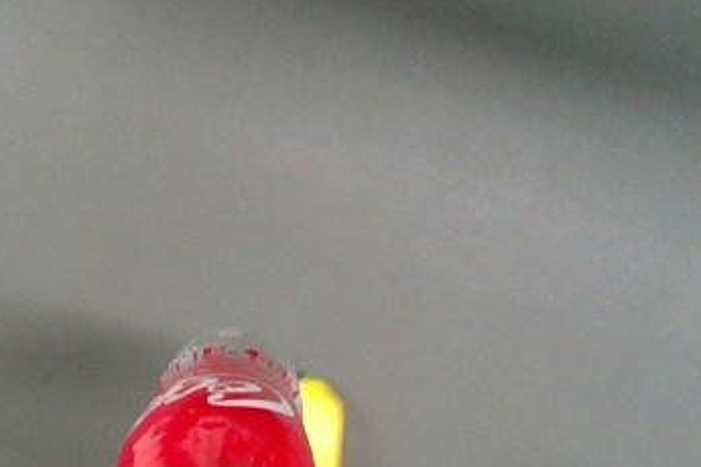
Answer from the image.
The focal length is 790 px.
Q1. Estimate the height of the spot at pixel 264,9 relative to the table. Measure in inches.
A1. ~0.0 inches

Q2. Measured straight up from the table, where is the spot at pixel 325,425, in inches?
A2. ~1.5 inches

